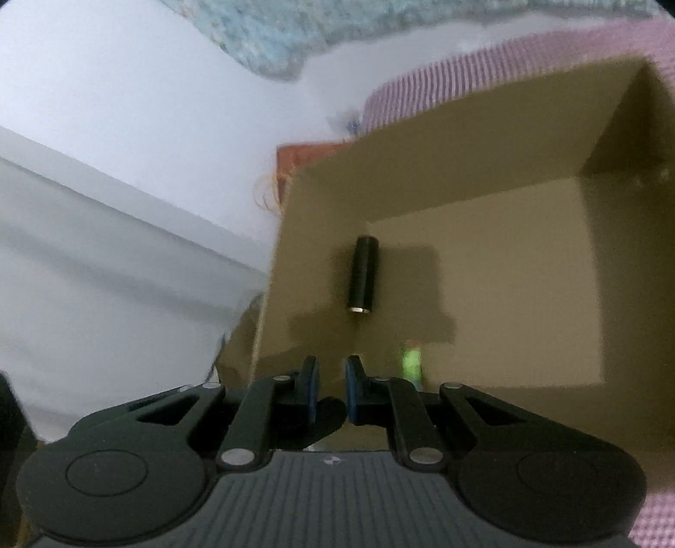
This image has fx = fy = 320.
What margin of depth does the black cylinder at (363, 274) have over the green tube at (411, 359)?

4.7 centimetres

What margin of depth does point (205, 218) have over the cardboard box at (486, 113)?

54.0 centimetres

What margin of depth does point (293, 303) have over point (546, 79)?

11.2 centimetres

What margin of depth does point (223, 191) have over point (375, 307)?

45.8 centimetres

